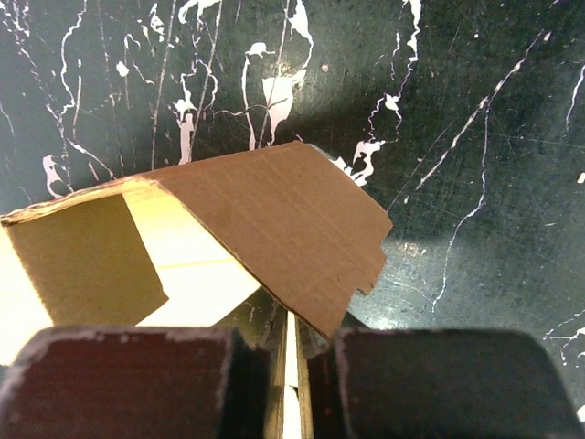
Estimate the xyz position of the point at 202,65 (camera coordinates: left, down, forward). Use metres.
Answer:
(0.040, -0.068, 0.152)

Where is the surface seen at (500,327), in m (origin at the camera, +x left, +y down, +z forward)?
(-0.092, 0.047, 0.160)

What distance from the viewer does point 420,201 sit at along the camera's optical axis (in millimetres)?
144

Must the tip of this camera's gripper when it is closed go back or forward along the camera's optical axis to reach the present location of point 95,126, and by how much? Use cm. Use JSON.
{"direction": "forward", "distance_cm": 3.9}

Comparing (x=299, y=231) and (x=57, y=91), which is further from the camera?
(x=57, y=91)

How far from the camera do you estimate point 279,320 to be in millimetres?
92

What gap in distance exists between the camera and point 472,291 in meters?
0.152

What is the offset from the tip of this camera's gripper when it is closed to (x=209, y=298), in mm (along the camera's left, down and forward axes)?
(49, 25, 60)

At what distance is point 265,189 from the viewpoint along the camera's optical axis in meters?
0.105

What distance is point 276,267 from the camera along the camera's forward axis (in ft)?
0.285

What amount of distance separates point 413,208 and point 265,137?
70 millimetres

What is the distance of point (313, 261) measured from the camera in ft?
0.320

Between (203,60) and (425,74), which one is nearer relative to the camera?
(425,74)

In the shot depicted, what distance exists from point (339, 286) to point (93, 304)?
0.261 feet

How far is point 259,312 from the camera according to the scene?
90mm

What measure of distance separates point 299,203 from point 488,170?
73 mm

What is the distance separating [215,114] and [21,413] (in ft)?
0.480

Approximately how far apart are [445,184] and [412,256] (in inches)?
1.38

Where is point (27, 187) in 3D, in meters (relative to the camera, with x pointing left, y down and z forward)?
(0.174, -0.024, 0.230)

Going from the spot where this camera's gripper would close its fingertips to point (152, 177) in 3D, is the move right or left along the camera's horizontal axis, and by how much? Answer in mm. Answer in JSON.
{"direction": "left", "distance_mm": 31}

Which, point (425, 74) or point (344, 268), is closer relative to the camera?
point (344, 268)

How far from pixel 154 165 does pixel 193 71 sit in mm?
55

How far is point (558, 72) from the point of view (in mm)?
111

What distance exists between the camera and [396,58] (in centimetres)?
12.5

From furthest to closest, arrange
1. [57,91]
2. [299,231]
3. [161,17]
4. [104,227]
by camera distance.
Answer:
[57,91]
[161,17]
[104,227]
[299,231]

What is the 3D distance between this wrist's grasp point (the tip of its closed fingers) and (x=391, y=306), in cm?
5.6

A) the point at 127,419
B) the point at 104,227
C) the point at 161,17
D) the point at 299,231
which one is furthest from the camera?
the point at 161,17
